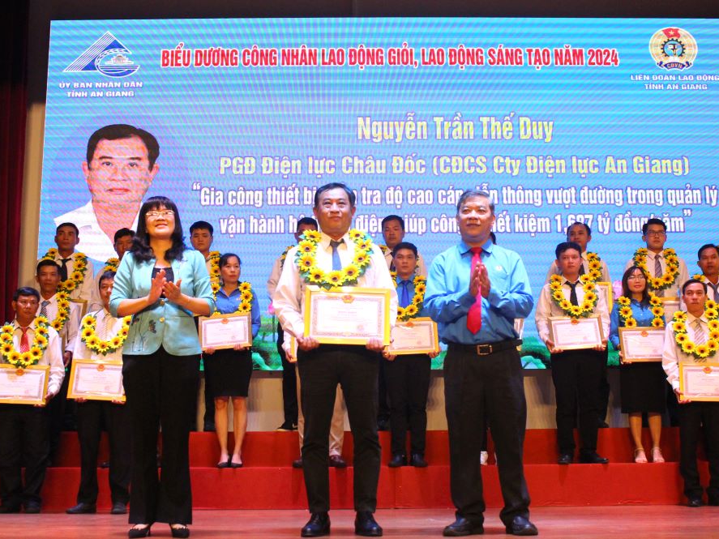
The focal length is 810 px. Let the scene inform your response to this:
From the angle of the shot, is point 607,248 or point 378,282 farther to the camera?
point 607,248

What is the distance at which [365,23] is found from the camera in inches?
276

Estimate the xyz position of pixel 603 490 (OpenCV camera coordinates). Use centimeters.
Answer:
(163, 148, 538)

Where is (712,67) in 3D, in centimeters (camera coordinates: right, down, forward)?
(306, -175, 697)

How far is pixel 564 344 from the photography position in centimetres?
561

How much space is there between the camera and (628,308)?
5935mm

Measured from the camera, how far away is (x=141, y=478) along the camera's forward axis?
3477 mm

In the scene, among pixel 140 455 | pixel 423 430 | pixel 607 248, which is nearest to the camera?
pixel 140 455

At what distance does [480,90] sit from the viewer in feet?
22.8

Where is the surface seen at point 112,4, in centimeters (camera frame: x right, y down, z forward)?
(-224, -240, 735)

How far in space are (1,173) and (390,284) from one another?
460cm

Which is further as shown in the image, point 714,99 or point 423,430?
point 714,99

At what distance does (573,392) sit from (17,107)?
5246 mm

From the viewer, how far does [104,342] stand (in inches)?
219

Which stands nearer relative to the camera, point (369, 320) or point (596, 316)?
point (369, 320)

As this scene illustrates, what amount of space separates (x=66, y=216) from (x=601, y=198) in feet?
14.7

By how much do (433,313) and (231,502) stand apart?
244cm

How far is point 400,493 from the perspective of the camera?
5360mm

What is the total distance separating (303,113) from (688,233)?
3402 millimetres

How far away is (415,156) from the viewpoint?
6.86 m

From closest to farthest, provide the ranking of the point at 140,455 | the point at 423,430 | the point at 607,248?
the point at 140,455 → the point at 423,430 → the point at 607,248

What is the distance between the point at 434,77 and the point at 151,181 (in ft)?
8.43

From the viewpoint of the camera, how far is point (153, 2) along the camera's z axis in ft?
24.1
